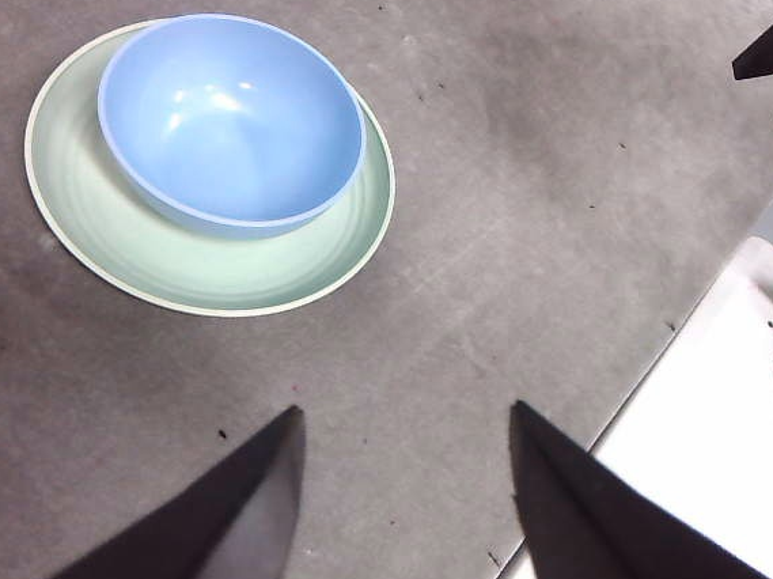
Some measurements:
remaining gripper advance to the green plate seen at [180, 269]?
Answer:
207 millimetres along the approach axis.
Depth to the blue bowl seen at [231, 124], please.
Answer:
It's about 386 millimetres away.
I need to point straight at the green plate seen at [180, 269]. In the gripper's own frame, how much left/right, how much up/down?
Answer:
The alignment correction needed for the green plate seen at [180, 269] in the gripper's own frame is 124 millimetres left and 43 millimetres down.
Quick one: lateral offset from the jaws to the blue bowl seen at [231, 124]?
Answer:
112 millimetres left to line up with the blue bowl seen at [231, 124].
